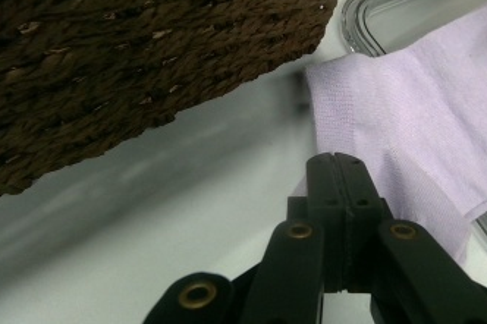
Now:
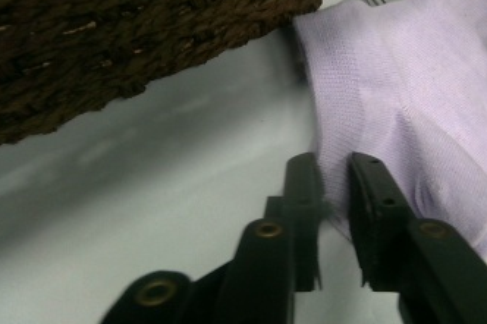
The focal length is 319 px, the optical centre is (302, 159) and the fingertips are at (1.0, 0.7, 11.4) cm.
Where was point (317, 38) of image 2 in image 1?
[322, 85]
